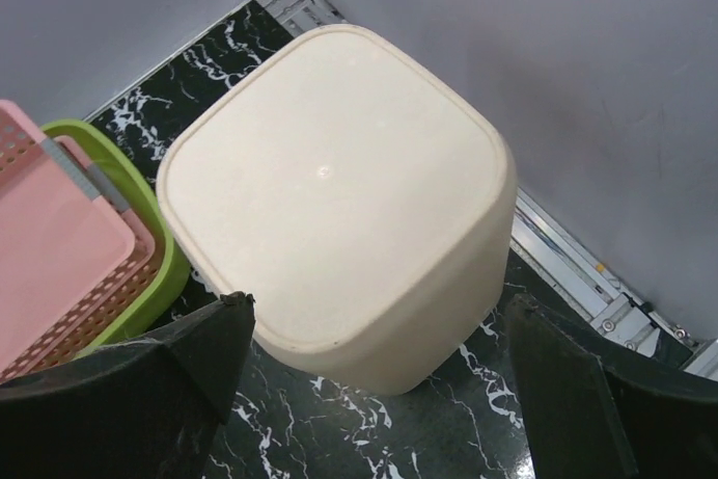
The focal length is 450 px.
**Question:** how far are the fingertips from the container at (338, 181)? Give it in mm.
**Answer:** roughly 117 mm

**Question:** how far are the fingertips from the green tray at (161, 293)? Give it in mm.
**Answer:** roughly 397 mm

